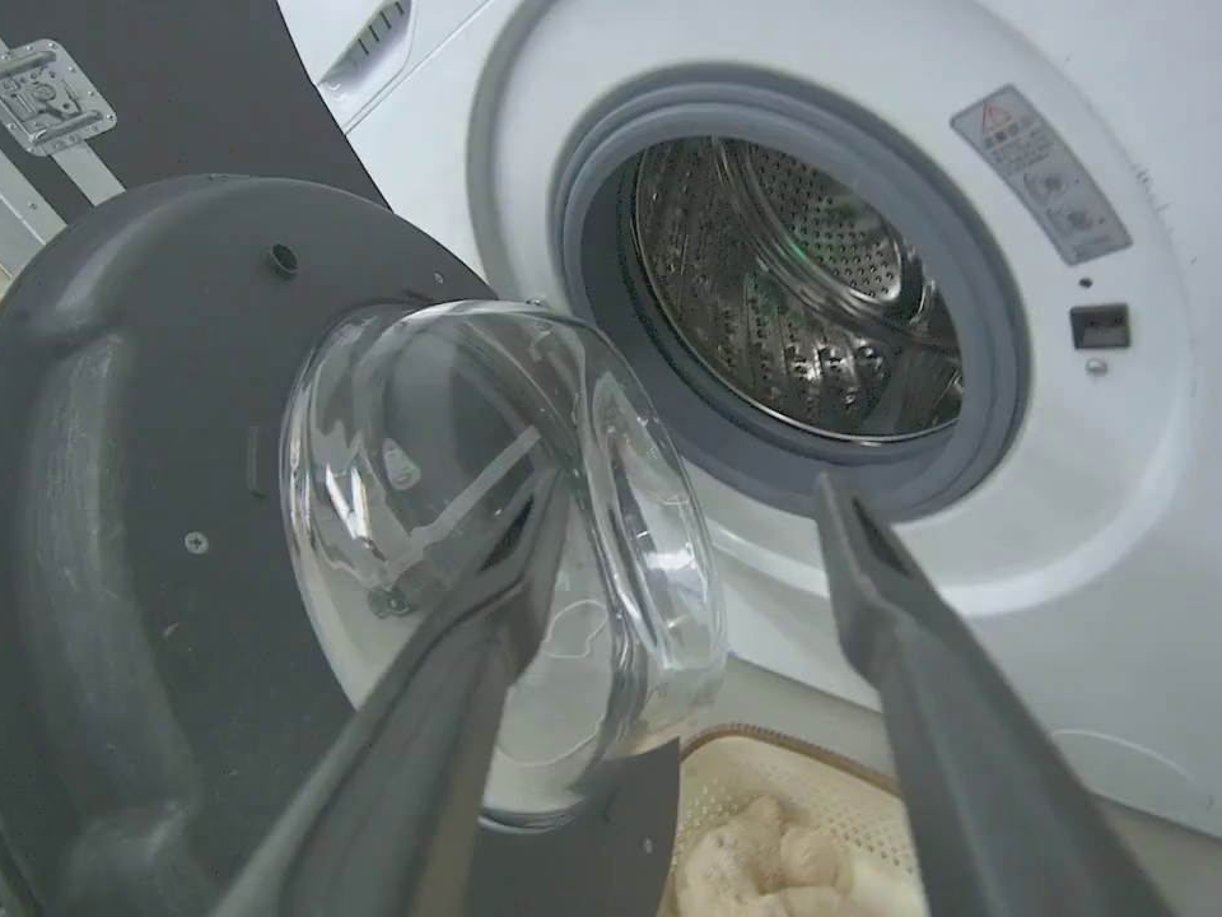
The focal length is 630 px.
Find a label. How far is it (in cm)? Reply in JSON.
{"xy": [1013, 138], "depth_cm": 24.9}
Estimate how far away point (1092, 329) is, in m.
0.28
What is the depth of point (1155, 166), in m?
0.21
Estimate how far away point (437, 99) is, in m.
0.41
